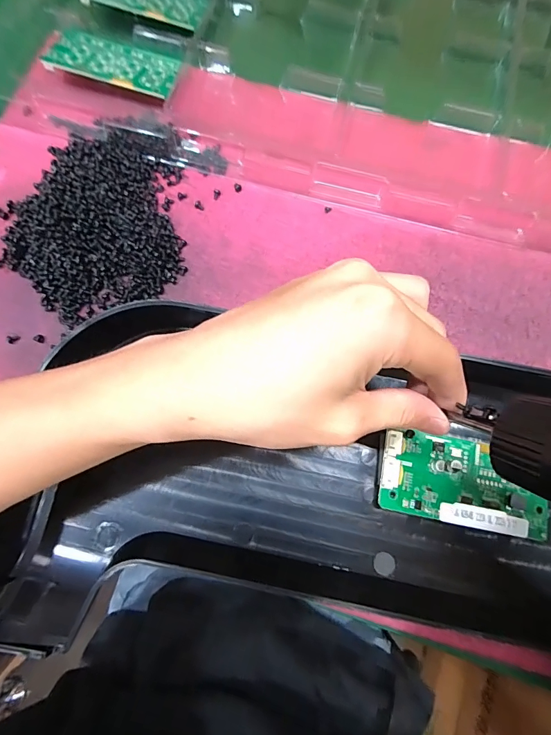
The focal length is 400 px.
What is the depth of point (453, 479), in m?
0.222
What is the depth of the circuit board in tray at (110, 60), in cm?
29.0
